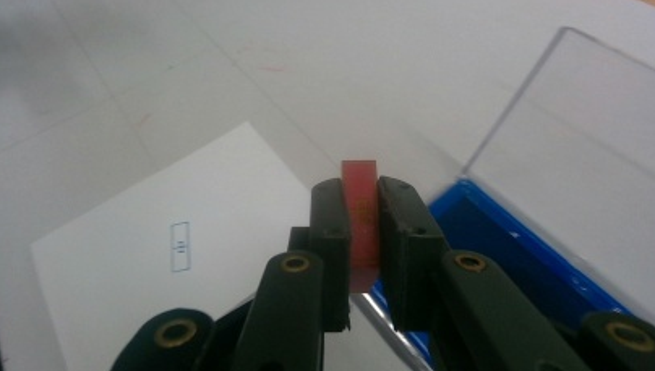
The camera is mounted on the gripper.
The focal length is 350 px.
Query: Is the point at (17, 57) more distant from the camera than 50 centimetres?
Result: no
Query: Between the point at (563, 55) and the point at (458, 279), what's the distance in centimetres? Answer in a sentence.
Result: The point at (563, 55) and the point at (458, 279) are 28 centimetres apart.
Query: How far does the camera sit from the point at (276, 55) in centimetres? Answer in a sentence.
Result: From the lens, the point at (276, 55) is about 28 centimetres away.
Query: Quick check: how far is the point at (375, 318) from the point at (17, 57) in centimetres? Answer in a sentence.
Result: A straight line from the point at (375, 318) to the point at (17, 57) would be 36 centimetres long.
